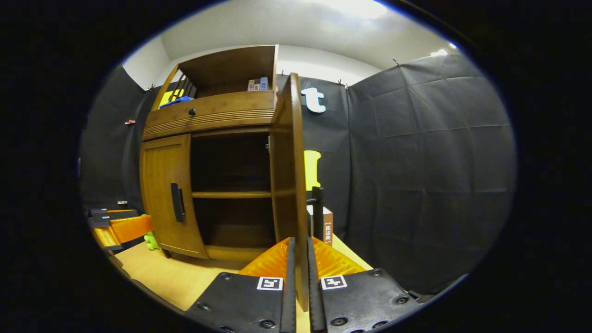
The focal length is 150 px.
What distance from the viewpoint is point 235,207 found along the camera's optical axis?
2.473 ft

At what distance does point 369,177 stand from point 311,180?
16.23 inches

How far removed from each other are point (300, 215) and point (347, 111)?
1248 millimetres

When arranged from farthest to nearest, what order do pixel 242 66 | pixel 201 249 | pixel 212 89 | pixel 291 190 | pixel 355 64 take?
pixel 355 64 > pixel 212 89 > pixel 242 66 > pixel 201 249 > pixel 291 190

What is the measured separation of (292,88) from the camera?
15.0 centimetres

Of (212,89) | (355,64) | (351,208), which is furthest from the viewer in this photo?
(355,64)

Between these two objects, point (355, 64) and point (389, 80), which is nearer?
point (389, 80)

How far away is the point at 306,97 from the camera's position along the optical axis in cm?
106.7

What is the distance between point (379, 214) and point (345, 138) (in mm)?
692

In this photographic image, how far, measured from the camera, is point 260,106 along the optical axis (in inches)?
16.60

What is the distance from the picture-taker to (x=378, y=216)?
83.6 cm

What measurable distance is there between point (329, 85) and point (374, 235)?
1463 millimetres

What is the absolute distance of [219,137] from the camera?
468 millimetres

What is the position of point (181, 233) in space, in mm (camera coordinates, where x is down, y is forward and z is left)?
(264, 367, 424)

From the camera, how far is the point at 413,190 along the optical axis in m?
0.617

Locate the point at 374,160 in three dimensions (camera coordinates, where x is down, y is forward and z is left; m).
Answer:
(-0.071, 0.893, -0.523)

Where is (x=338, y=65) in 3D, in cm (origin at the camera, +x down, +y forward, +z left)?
(-138.9, 126.6, -49.1)

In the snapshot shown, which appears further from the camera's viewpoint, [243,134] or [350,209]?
[350,209]

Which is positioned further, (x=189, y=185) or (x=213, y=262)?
(x=213, y=262)

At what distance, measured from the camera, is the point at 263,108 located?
1.385 ft

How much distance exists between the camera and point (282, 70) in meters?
1.066

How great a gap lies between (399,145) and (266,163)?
2.579ft

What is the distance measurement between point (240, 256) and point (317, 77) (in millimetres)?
1619
